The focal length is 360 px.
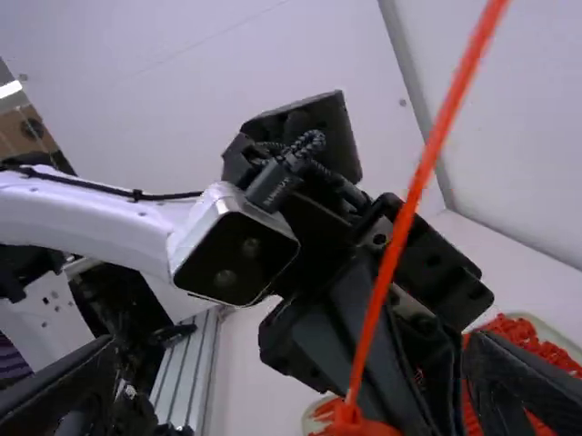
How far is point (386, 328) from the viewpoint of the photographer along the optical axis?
0.129 m

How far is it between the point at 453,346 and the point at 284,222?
9.0 centimetres

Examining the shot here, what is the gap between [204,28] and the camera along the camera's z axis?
0.736 meters

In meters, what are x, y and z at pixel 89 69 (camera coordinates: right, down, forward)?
(-0.420, -0.317, 0.732)

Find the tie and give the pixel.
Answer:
(427, 173)

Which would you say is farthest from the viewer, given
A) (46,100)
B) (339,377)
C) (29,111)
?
(29,111)

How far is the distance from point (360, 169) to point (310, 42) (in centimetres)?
65.4

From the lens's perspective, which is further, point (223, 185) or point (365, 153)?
point (365, 153)

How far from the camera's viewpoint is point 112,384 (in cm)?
9.1

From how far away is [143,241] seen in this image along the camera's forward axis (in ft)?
0.864

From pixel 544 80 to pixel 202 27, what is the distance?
62.7 cm

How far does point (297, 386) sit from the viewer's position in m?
0.596

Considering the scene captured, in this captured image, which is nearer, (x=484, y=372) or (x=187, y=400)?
(x=484, y=372)

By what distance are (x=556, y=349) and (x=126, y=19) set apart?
924 millimetres

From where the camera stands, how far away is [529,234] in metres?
0.685

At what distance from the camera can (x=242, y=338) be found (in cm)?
79.5

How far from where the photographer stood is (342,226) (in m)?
0.170

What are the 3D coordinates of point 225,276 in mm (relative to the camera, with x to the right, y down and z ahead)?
(-27, 22, 146)
